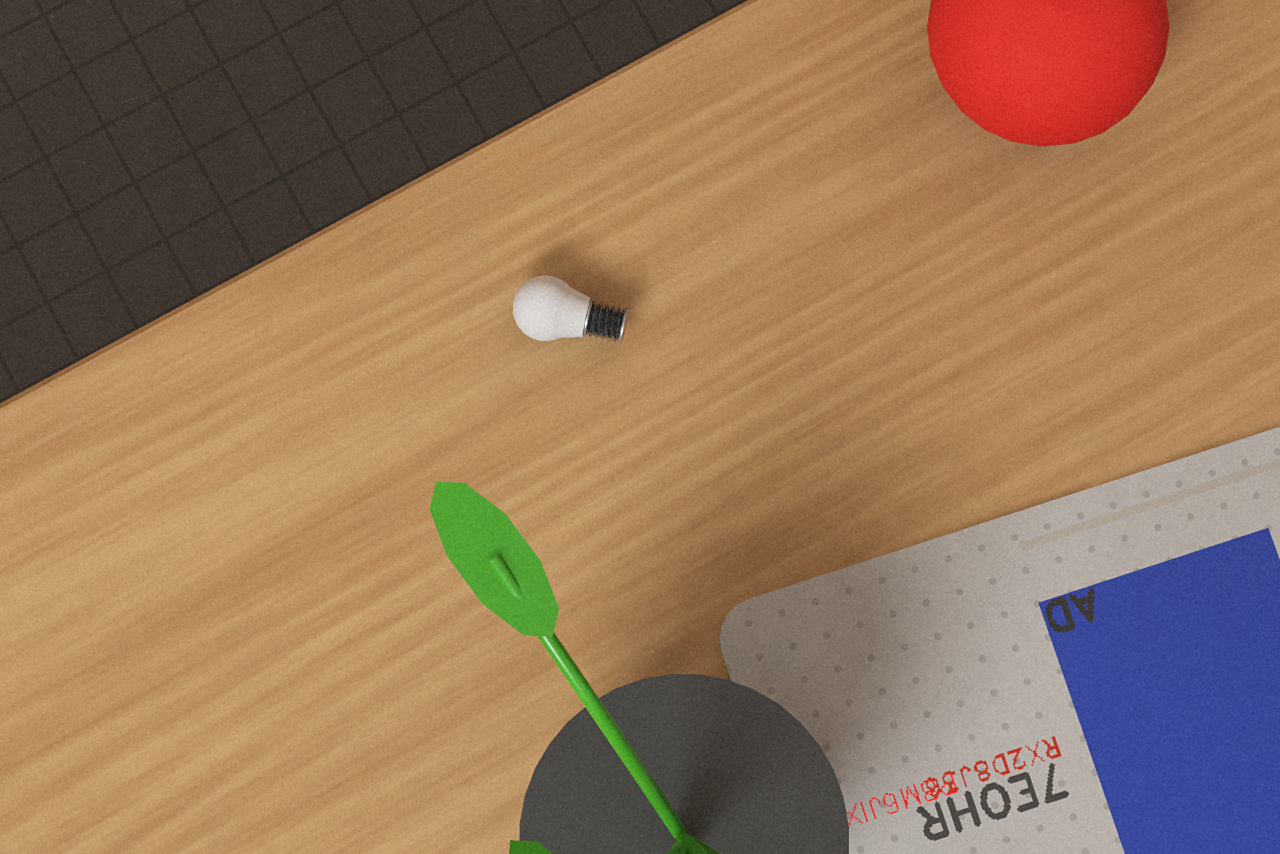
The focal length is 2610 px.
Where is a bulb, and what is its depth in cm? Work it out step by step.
Position in the image: (564, 312)
Edges: (513, 307), (628, 311)
Size in the image = sqrt((628 - 513)^2 + (311 - 307)^2) = 115 px
Actual size: about 3.5 cm
Distance from the camera = focal length * actual size / size in the image = 2610 * 3.5 / 115 = 79.4 cm
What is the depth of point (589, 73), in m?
1.640
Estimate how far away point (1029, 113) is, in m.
0.757
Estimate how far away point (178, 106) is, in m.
1.636
